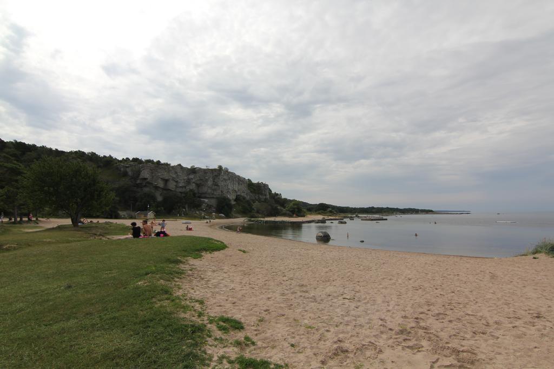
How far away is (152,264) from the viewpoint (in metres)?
10.5

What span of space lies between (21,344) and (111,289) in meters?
2.78

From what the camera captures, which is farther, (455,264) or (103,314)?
(455,264)

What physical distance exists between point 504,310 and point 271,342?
8.11 meters

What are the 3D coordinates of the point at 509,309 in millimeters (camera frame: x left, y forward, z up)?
(-7709, 8898, -4136)

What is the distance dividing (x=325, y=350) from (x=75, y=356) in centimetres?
461

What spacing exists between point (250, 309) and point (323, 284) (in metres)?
4.21

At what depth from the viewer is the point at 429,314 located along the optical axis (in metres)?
8.20

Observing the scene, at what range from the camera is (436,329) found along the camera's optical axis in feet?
23.5

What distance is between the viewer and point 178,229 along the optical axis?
3869cm

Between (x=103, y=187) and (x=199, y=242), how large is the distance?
2024 cm

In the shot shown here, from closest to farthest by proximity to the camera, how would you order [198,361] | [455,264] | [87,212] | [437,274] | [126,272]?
1. [198,361]
2. [126,272]
3. [437,274]
4. [455,264]
5. [87,212]

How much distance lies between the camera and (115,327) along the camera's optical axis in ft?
18.0

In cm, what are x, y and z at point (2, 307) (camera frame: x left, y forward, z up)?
(641, 627, -287)

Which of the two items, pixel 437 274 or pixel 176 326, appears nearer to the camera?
pixel 176 326

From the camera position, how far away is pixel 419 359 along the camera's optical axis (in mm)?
5621

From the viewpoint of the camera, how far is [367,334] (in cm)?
665

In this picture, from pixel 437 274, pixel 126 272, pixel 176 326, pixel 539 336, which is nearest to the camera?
pixel 176 326

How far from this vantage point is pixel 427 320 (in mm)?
7754

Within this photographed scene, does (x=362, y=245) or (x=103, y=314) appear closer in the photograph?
(x=103, y=314)

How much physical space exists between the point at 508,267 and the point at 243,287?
56.0 feet

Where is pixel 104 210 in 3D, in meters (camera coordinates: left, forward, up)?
(20.22, 31.45, -3.10)

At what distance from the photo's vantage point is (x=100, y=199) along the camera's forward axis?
30.5 meters
